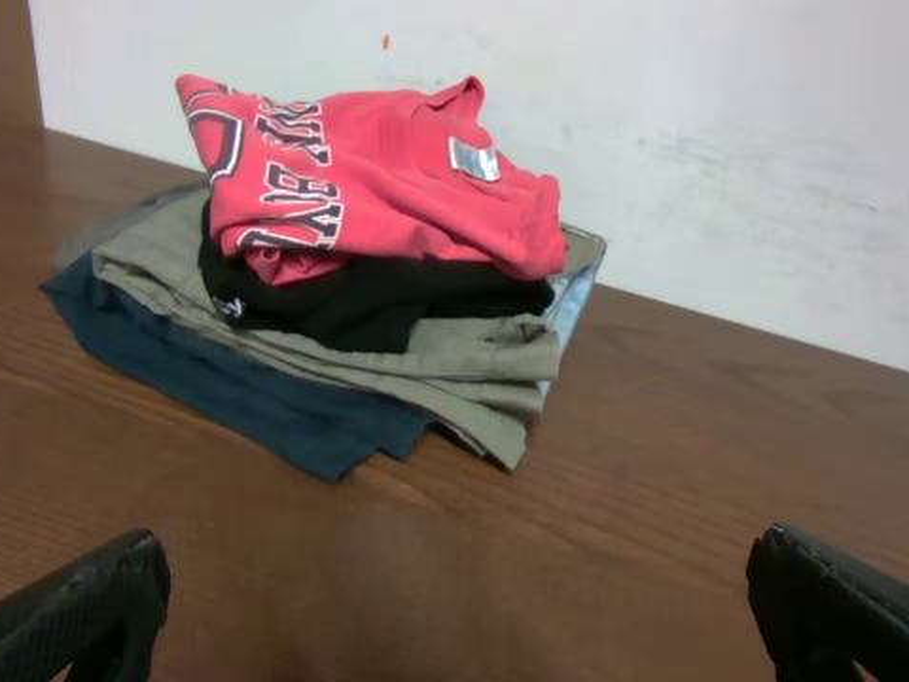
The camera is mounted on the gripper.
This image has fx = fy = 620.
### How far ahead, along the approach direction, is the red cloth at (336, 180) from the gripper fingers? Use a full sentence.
In the gripper's forward direction, the gap from the tips to the red cloth measures 29.0 cm.

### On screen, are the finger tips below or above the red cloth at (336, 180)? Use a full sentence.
In the frame, the finger tips are below the red cloth at (336, 180).

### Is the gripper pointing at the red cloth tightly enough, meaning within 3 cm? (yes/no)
no

